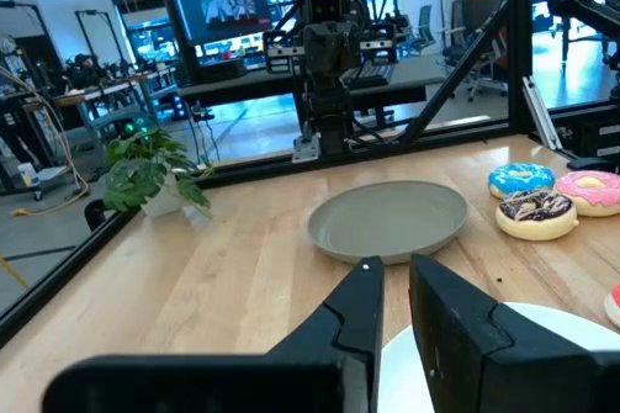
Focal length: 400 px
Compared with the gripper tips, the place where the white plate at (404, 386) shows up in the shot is lower.
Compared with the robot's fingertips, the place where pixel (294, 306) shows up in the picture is lower.
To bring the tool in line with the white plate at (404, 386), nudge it right.
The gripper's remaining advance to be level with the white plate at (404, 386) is 0.114m.
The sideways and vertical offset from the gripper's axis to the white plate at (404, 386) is 0.024m right and 0.160m down.
